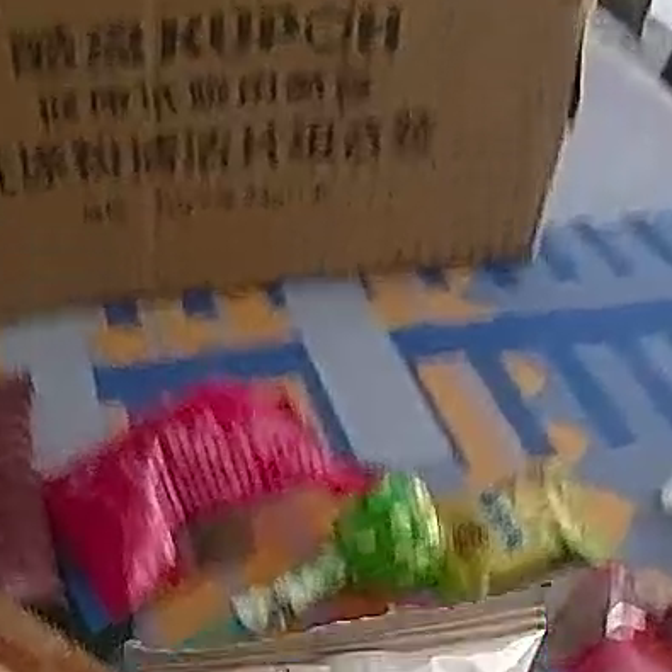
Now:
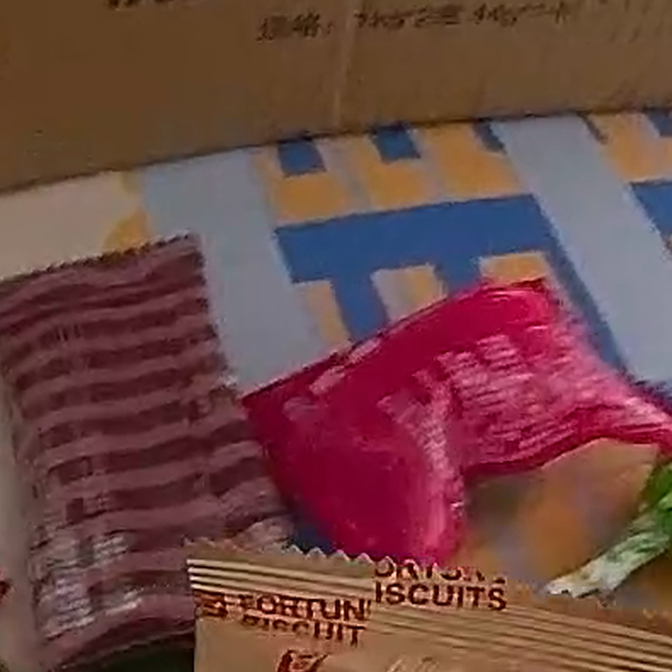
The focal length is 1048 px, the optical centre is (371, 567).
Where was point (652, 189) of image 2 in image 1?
[407, 331]
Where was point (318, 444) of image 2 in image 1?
[73, 497]
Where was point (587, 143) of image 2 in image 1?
[359, 298]
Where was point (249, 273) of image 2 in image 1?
[68, 397]
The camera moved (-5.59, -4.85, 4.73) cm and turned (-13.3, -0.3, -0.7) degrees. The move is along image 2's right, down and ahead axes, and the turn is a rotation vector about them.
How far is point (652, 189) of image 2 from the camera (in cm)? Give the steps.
In image 1: (407, 331)
Lens distortion: too large to triangulate
Depth ≈ 23.9 cm
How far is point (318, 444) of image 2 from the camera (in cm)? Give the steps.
In image 1: (73, 497)
Lens distortion: too large to triangulate
Depth ≈ 17.5 cm
